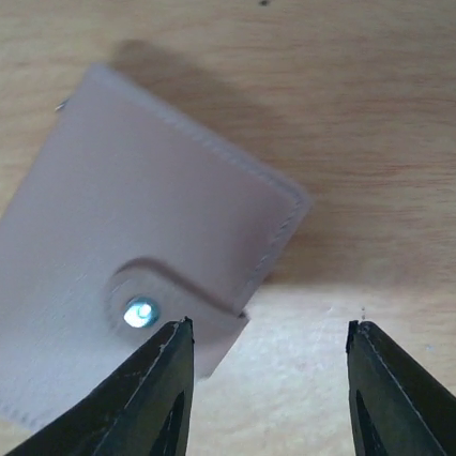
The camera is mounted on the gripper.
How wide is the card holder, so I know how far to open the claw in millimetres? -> 78 mm
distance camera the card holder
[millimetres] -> 120 mm
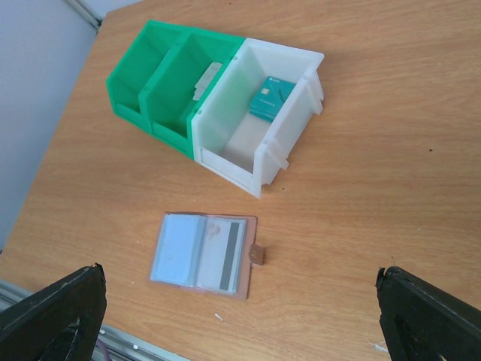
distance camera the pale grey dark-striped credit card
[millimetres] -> 377 mm
